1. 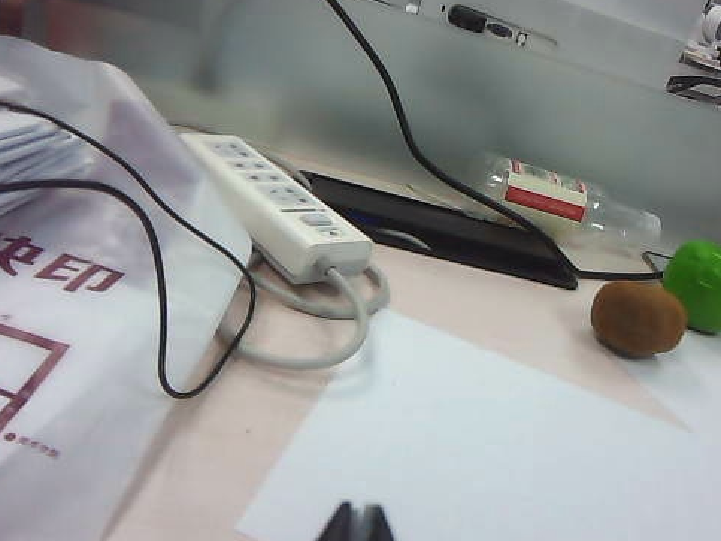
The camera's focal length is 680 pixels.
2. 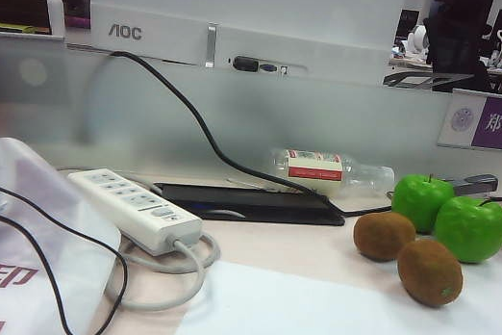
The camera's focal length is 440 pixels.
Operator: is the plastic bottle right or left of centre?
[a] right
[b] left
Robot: a
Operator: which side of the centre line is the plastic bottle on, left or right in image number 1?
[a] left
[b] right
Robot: b
